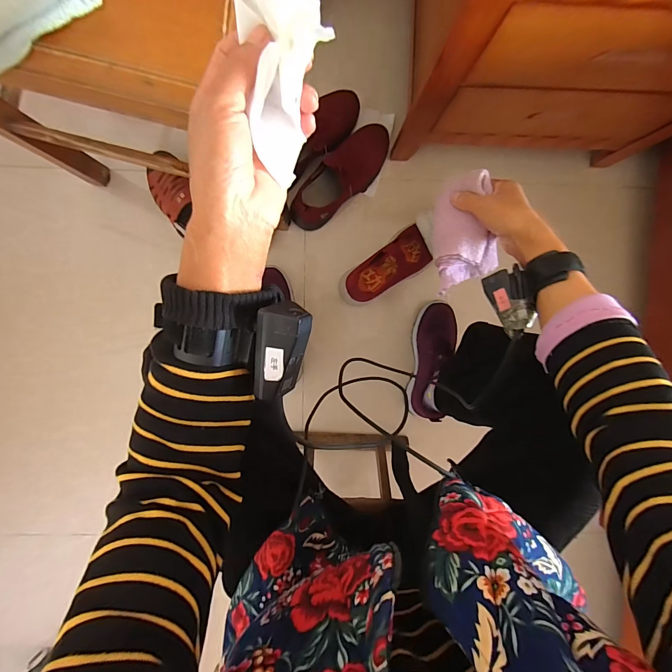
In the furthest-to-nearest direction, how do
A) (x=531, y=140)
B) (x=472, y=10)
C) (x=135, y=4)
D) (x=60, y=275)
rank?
(x=60, y=275)
(x=531, y=140)
(x=472, y=10)
(x=135, y=4)

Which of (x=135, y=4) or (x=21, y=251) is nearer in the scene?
(x=135, y=4)

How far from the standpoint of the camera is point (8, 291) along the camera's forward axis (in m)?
0.702

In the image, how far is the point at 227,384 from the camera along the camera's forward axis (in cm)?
25.7

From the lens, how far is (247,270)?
23.8cm

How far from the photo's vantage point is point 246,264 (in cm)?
23.5

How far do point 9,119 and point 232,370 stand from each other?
509 mm

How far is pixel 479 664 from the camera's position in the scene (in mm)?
186

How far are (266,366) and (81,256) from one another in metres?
0.675

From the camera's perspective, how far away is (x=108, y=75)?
11.51 inches

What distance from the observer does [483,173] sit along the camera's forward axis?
0.423m

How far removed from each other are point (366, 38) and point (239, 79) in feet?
2.096

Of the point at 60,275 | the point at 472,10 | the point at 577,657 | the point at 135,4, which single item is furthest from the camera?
the point at 60,275

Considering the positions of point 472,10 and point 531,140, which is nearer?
point 472,10

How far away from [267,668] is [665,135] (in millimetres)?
886

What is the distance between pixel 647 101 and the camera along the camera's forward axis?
51.6 cm

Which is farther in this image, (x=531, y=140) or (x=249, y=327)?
(x=531, y=140)

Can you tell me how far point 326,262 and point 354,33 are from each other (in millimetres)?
424

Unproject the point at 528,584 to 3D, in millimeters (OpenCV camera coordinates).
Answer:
(116, 150, 217)

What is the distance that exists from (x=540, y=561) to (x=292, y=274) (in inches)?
23.30

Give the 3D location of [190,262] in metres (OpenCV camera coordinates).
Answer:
(-0.092, -0.047, 0.226)

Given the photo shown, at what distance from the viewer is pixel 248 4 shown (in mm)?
210

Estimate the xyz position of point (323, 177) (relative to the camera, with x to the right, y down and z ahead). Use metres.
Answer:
(-0.023, -0.296, 0.670)
